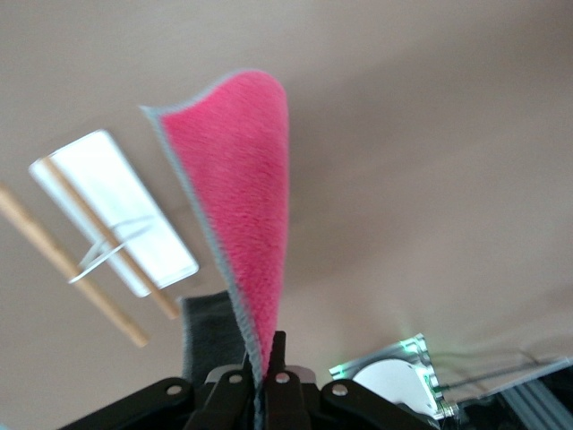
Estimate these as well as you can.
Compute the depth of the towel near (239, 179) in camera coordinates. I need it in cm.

approximately 14.9 centimeters

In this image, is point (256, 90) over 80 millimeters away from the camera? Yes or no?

yes

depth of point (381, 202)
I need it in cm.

approximately 53.4 centimeters

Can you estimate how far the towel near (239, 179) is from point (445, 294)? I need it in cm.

approximately 59.2 centimeters

